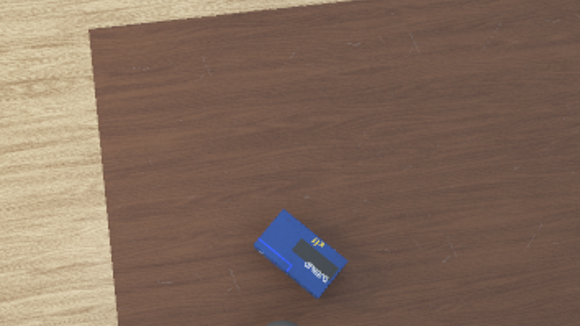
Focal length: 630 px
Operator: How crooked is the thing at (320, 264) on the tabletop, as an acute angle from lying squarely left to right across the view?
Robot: Approximately 39 deg.
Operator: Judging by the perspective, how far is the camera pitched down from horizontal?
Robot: Approximately 77 deg.
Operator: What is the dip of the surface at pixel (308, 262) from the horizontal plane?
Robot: Approximately 0 deg.
